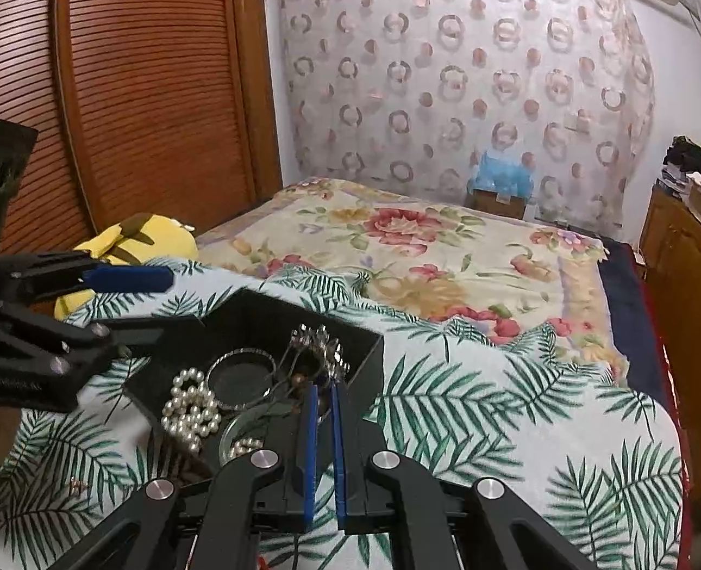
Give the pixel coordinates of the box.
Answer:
(358, 352)

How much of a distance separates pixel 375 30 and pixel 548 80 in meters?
1.026

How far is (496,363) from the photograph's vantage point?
248 mm

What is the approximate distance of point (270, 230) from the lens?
107.6 cm

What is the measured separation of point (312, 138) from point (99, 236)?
181.6cm

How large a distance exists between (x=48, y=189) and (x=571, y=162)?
7.533ft

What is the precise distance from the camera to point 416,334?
0.280 m

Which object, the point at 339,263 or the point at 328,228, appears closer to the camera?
the point at 339,263

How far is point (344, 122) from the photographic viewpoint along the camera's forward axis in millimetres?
1996

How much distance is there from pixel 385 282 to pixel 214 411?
668mm

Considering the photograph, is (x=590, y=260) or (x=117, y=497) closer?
(x=117, y=497)

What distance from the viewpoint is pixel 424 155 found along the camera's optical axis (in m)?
1.915

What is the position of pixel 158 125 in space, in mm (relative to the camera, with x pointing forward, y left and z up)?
(856, 597, 525)

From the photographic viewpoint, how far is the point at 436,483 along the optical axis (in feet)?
0.222

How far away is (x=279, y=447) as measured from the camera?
3.23 inches

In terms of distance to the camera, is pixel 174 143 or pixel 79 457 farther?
pixel 174 143

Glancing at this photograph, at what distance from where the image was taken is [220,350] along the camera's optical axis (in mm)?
252

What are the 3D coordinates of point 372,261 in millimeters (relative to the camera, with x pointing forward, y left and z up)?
(957, -63, 68)
